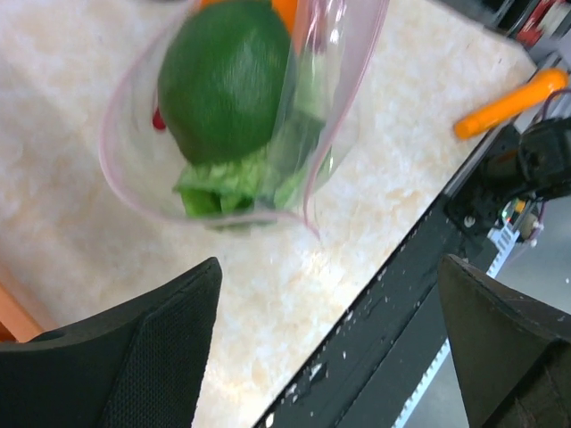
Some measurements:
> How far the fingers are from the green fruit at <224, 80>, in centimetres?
9.5
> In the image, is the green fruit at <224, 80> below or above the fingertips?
above
